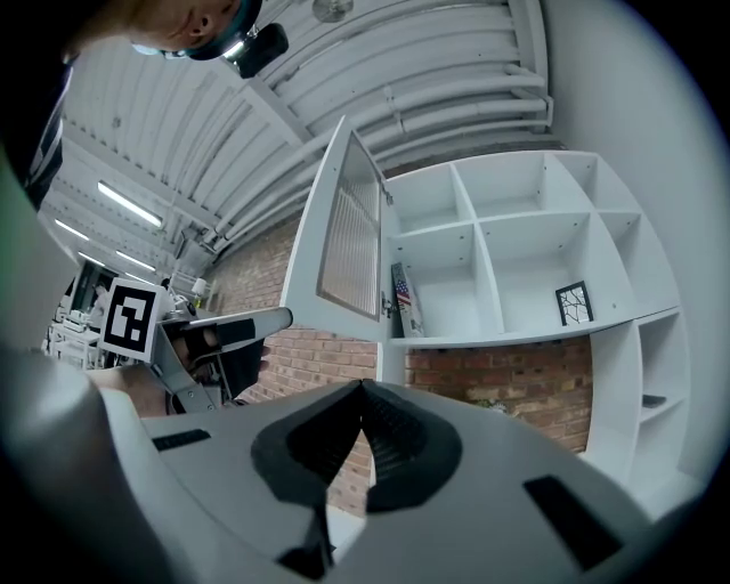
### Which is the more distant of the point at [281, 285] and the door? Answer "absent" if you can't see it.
The point at [281, 285].

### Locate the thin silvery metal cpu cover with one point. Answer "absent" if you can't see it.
absent

